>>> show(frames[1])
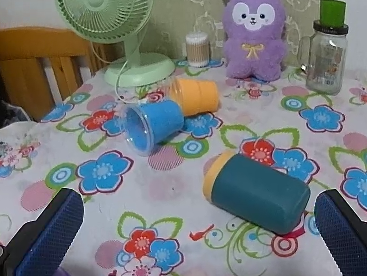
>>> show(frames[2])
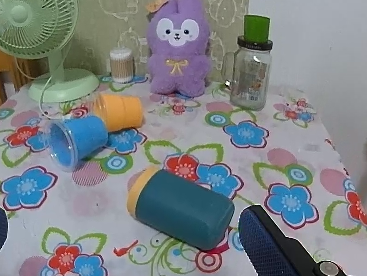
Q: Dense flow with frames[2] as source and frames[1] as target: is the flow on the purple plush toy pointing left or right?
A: Right
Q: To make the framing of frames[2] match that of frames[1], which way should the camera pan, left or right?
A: Left
